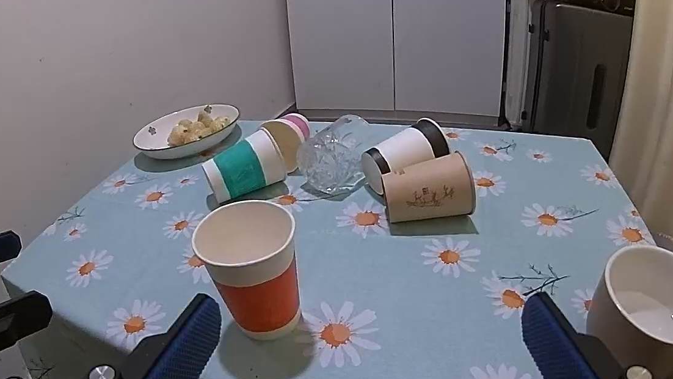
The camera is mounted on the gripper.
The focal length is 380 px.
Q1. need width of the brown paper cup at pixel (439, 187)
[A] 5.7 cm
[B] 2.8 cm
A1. [A]

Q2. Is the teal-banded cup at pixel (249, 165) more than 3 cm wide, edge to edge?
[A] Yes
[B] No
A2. [A]

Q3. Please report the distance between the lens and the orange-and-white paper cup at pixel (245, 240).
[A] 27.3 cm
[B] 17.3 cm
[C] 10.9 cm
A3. [A]

